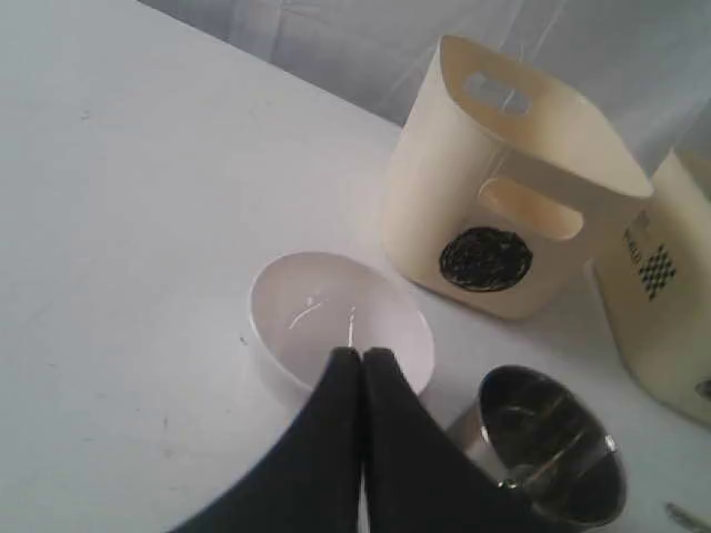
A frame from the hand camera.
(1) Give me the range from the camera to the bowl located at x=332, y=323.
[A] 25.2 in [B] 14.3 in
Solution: B
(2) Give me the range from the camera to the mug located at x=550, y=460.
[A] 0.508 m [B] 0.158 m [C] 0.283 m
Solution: C
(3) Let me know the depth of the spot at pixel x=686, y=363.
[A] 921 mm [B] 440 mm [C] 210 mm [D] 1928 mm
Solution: B
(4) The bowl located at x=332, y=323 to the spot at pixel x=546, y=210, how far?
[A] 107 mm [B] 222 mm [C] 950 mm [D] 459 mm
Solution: B
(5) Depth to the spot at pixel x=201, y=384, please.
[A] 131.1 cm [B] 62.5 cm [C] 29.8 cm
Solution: C
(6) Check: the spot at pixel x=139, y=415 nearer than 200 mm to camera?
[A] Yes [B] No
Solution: B
